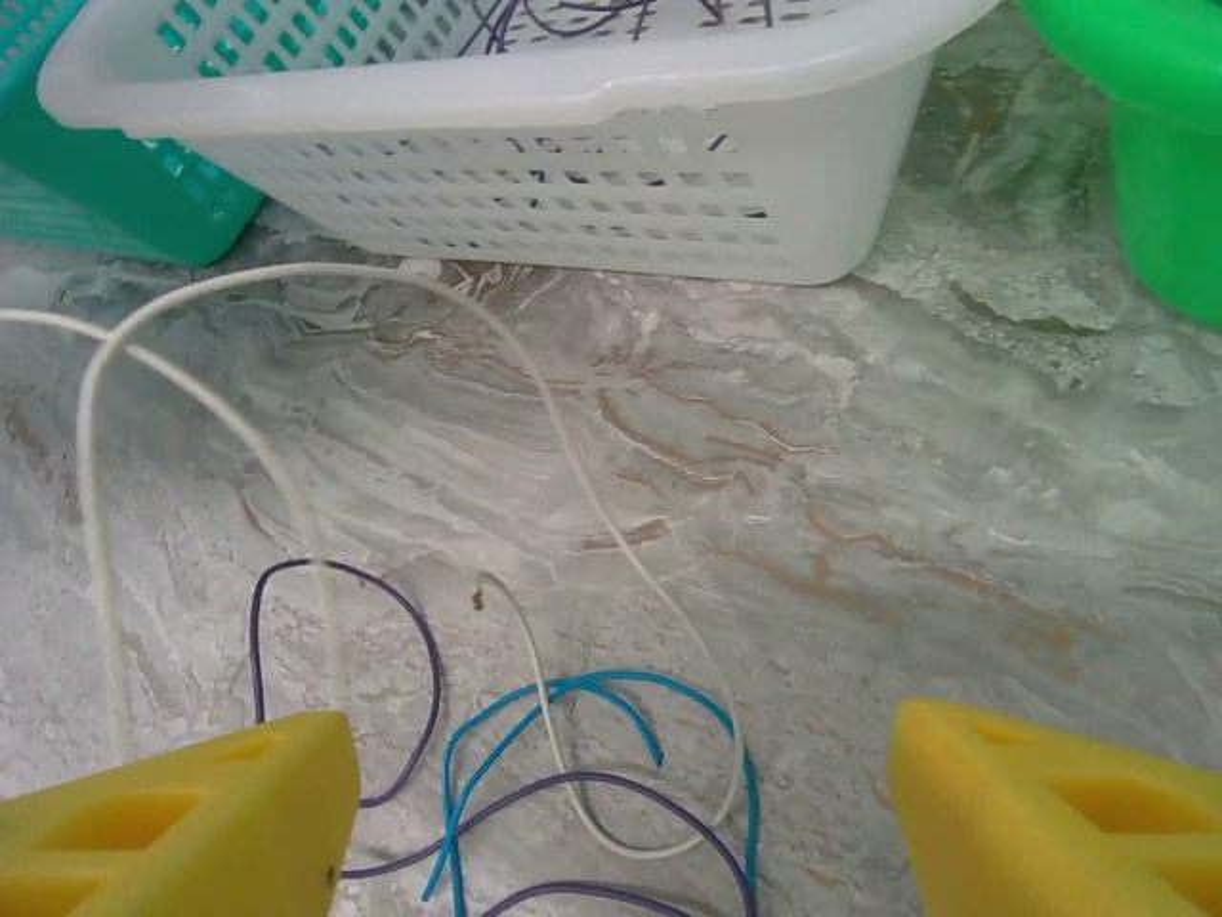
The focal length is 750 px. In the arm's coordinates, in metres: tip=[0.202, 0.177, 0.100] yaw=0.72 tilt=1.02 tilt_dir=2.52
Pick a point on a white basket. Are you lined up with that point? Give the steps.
White basket: at (697, 138)
Where the gripper would land if it went straight down: (761, 805)
Gap right in the image ≈ 0.018 m, after correcting for the viewing angle (in raw pixels, the point is left of the landing spot)
Gap up in the image ≈ 0.115 m
Image right, in the arm's axes = (cos(yaw), sin(yaw)) = (cos(0.72), sin(0.72)) = (0.752, 0.659)
Image up, in the arm's axes = (-sin(yaw), cos(yaw)) = (-0.659, 0.752)
Move = gap right × image right + gap up × image up = 0.018 × (0.752, 0.659) + 0.115 × (-0.659, 0.752) = (-0.062, 0.098) m
Target = tip + move = (0.202, 0.177) + (-0.062, 0.098) = (0.140, 0.275) m
Distance to move = √((-0.062)² + 0.098²) = 0.116 m
Lined up (within 0.02 m)? 0.116 ≥ 0.02, so no
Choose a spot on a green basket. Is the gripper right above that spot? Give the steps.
Green basket: at (1152, 52)
Where the gripper would land if it went straight down: (761, 805)
Gap right in the image ≈ 0.083 m
Gap up in the image ≈ 0.081 m
Image right, in the arm's axes = (cos(yaw), sin(yaw)) = (cos(0.72), sin(0.72)) = (0.752, 0.659)
Image up, in the arm's axes = (-sin(yaw), cos(yaw)) = (-0.659, 0.752)
Move = gap right × image right + gap up × image up = 0.083 × (0.752, 0.659) + 0.081 × (-0.659, 0.752) = (0.009, 0.116) m
Target = tip + move = (0.202, 0.177) + (0.009, 0.116) = (0.211, 0.293) m
Distance to move = √(0.009² + 0.116²) = 0.116 m
Lined up (within 0.02 m)? 0.116 ≥ 0.02, so no
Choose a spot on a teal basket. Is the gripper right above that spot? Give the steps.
Teal basket: at (79, 190)
Where the gripper would land if it went straight down: (761, 805)
Gap right in the image ≈ -0.205 m
Gap up in the image ≈ 0.204 m
Image right, in the arm's axes = (cos(yaw), sin(yaw)) = (cos(0.72), sin(0.72)) = (0.752, 0.659)
Image up, in the arm's axes = (-sin(yaw), cos(yaw)) = (-0.659, 0.752)
Move = gap right × image right + gap up × image up = -0.205 × (0.752, 0.659) + 0.204 × (-0.659, 0.752) = (-0.289, 0.018) m
Target = tip + move = (0.202, 0.177) + (-0.289, 0.018) = (-0.087, 0.195) m
Distance to move = √((-0.289)² + 0.018²) = 0.290 m
Lined up (within 0.02 m)? 0.290 ≥ 0.02, so no
